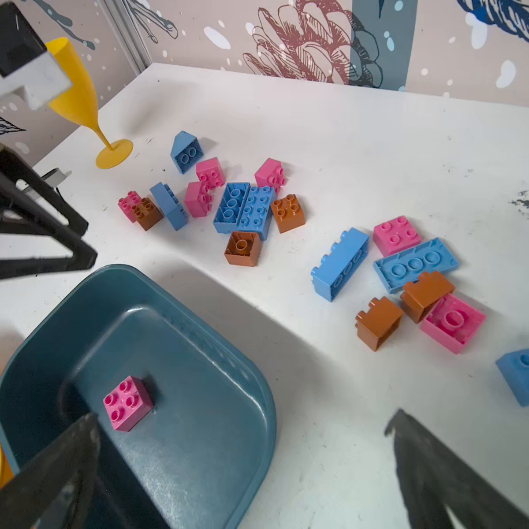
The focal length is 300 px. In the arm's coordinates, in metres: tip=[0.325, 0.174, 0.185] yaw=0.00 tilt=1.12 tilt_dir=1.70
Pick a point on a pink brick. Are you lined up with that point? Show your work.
Pink brick: at (129, 404)
Where the gripper would land if it went straight down: (303, 466)
Offset right in the image ~ -0.148 m
Offset up in the image ~ 0.046 m
Image right, in the arm's axes = (cos(yaw), sin(yaw)) = (cos(0.00), sin(0.00)) = (1.000, 0.000)
Image up, in the arm's axes = (-sin(yaw), cos(yaw)) = (0.000, 1.000)
Move = offset right * image right + offset up * image up = -0.148 * (1.000, 0.000) + 0.046 * (0.000, 1.000) = (-0.148, 0.046) m
Goal = tip + move = (0.325, 0.174) + (-0.148, 0.046) = (0.177, 0.220) m
Distance to move = sqrt((-0.148)**2 + 0.046**2) = 0.155 m
Lined up (within 0.02 m)? 0.155 >= 0.02, so no
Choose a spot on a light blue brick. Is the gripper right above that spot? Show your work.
Light blue brick: at (399, 269)
Where the gripper would land if it went straight down: (303, 466)
Offset right in the image ~ 0.109 m
Offset up in the image ~ 0.142 m
Image right, in the arm's axes = (cos(yaw), sin(yaw)) = (cos(0.00), sin(0.00)) = (1.000, 0.000)
Image up, in the arm's axes = (-sin(yaw), cos(yaw)) = (0.000, 1.000)
Move = offset right * image right + offset up * image up = 0.109 * (1.000, 0.000) + 0.142 * (0.000, 1.000) = (0.109, 0.142) m
Goal = tip + move = (0.325, 0.174) + (0.109, 0.142) = (0.434, 0.316) m
Distance to move = sqrt(0.109**2 + 0.142**2) = 0.179 m
Lined up (within 0.02 m)? 0.179 >= 0.02, so no
